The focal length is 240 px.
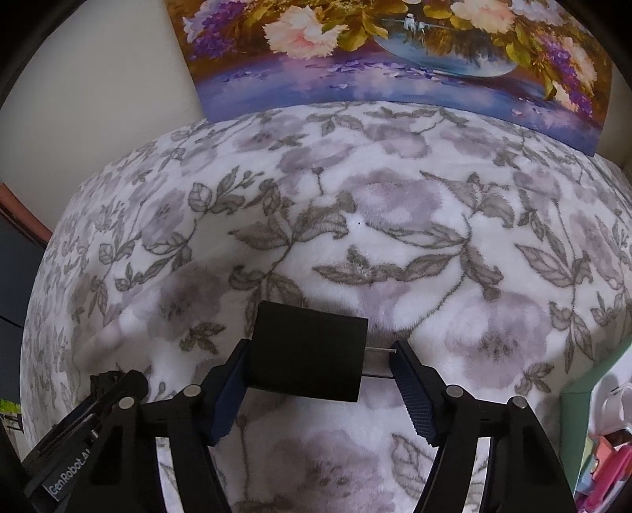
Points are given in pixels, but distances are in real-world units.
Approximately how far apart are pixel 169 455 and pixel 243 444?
65 millimetres

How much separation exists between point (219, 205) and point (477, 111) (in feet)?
0.994

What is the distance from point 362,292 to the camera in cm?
13.4

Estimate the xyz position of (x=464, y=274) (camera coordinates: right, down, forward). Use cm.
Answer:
(8.7, -0.2, 12.7)

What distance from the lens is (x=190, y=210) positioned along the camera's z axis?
0.623 ft

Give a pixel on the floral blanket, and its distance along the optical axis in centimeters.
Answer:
(395,205), 14.6 centimeters

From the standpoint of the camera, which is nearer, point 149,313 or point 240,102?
point 149,313

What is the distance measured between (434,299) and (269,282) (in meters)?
0.098

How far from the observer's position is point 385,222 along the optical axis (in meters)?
0.148

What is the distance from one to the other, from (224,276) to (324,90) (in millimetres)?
232

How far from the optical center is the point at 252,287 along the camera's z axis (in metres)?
0.147

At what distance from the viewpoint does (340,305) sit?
13.3 centimetres

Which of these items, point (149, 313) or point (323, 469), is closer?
point (323, 469)

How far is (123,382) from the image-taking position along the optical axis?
99 mm

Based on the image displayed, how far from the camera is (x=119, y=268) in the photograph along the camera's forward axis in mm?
182

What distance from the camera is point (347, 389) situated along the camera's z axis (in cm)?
9.2

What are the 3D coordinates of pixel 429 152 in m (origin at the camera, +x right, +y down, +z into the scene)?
(0.093, -0.107, 0.171)

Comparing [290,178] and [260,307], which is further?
[290,178]

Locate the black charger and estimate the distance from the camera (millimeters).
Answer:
[308,349], 98 millimeters
